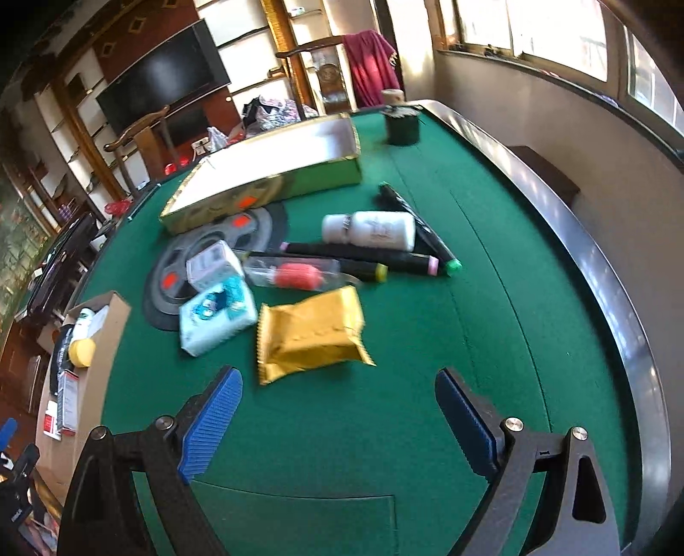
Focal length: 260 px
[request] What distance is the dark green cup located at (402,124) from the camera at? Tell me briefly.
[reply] Approximately 330 mm.
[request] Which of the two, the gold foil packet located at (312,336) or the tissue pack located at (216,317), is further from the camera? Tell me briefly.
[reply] the tissue pack
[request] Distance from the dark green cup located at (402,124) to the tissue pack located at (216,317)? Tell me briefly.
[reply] The distance is about 364 mm.
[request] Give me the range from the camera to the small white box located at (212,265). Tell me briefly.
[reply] About 227 mm from the camera.
